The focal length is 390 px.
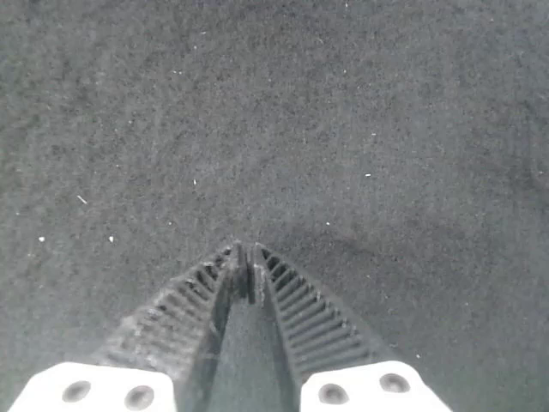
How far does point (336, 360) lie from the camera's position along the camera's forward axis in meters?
0.09

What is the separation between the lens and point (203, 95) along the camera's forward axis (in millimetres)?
140

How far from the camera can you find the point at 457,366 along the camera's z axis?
137 millimetres

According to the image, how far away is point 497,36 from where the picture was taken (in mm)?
143

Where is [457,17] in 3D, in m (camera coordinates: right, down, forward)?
(0.069, -0.067, 0.143)

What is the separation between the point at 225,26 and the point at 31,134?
0.08 meters

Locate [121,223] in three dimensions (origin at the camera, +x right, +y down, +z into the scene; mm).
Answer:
(-50, 8, 133)

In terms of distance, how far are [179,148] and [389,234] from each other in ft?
0.27

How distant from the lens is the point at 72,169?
0.447ft

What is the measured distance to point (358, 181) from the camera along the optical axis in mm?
141

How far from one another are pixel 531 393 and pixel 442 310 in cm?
4.5

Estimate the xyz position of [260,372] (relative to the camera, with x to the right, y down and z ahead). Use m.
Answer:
(-0.003, 0.061, 0.138)

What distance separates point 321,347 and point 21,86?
0.437 feet

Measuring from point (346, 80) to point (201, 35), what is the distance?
55 millimetres

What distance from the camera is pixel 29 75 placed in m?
0.14

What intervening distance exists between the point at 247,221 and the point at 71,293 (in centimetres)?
6.3

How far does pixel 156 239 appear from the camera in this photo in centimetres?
13.3

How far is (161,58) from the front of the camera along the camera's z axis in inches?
5.49
